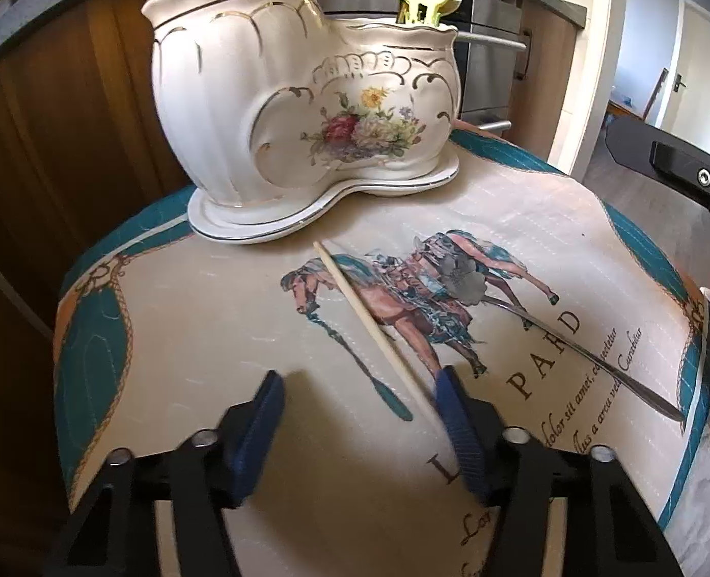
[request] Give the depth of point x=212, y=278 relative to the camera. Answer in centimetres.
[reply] Close to 16.4 cm.
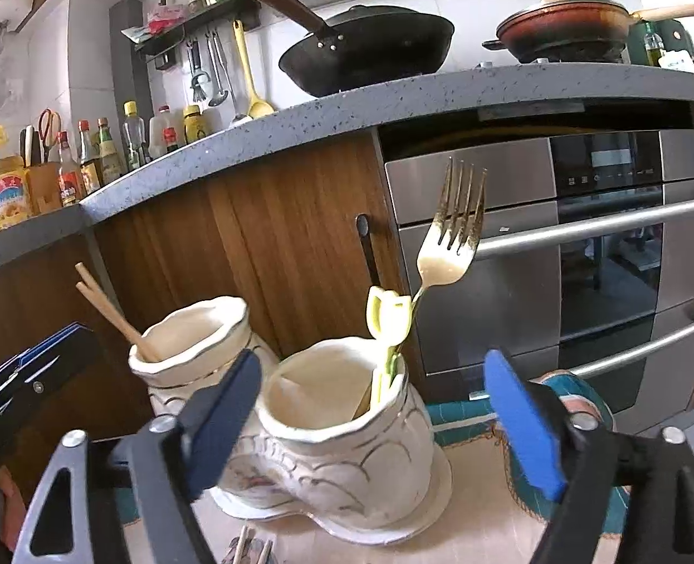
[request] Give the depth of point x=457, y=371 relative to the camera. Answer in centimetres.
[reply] Close to 45.9 cm.
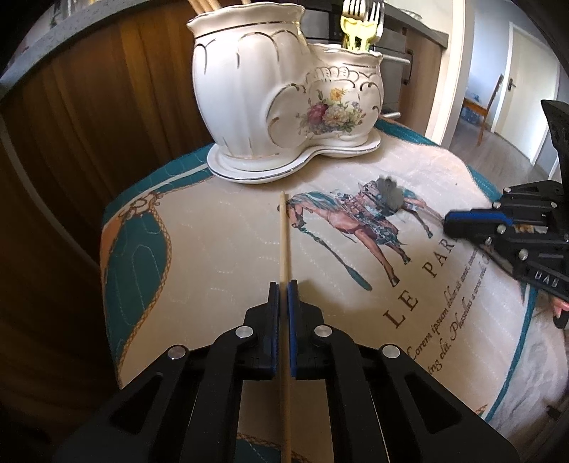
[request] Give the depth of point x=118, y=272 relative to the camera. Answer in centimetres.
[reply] Close to 13.6 cm.
